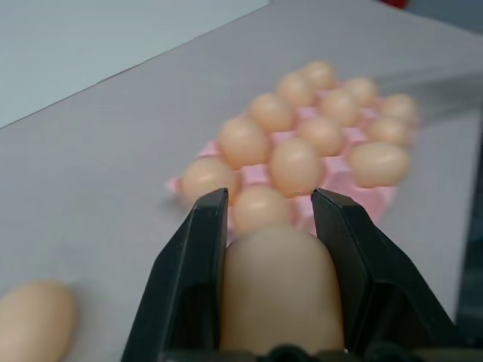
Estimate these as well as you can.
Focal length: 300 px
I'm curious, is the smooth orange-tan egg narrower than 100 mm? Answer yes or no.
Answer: yes
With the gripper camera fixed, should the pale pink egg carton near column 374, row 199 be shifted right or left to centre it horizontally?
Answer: left
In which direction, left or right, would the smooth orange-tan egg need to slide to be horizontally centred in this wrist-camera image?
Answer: left
